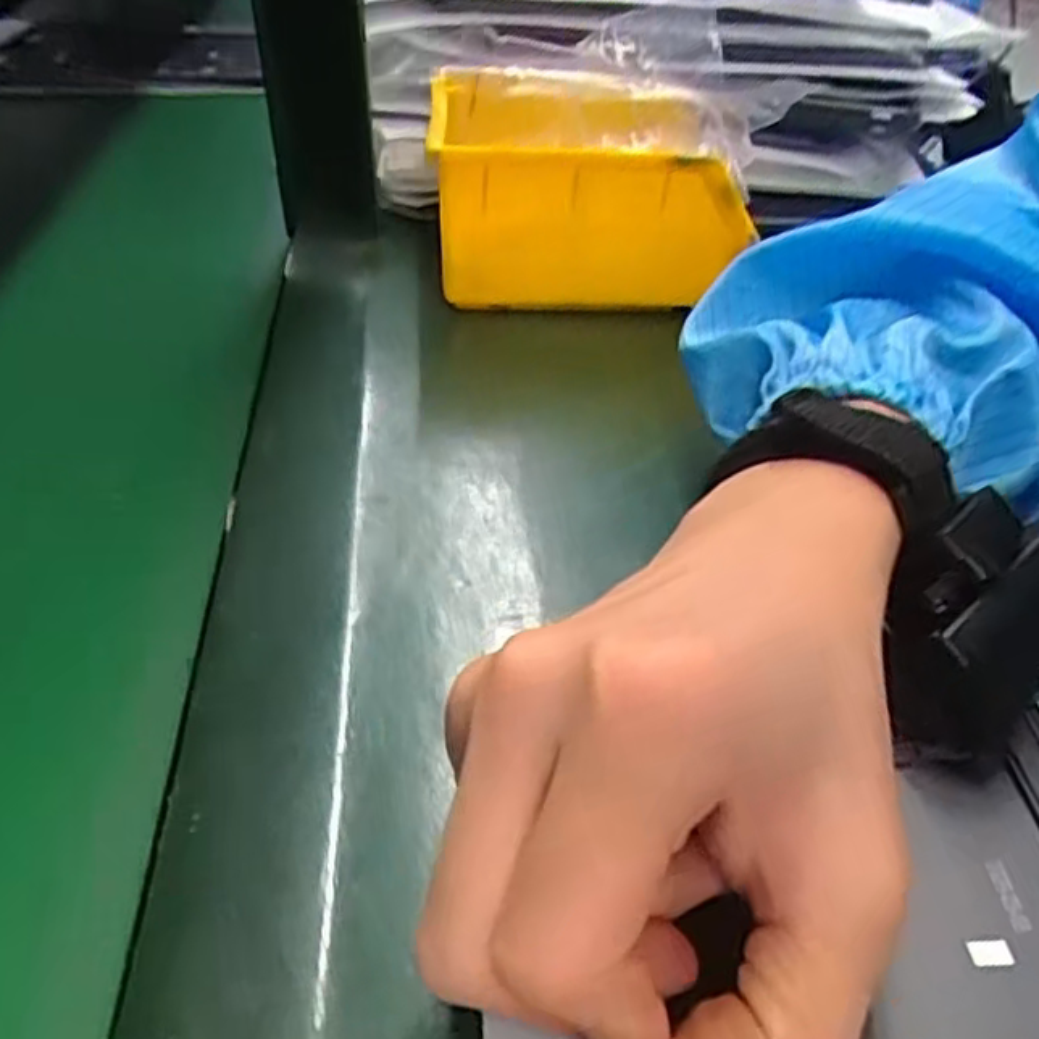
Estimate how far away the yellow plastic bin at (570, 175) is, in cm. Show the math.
Endpoints: (438, 209), (749, 211)
Real size: about 13.8 cm
Size in the image = sqrt((749 - 438)^2 + (211 - 209)^2) = 311 px
Focal length: about 990 px
Distance = focal length * real size / size in the image = 990 * 13.8 / 311 = 43.9 cm
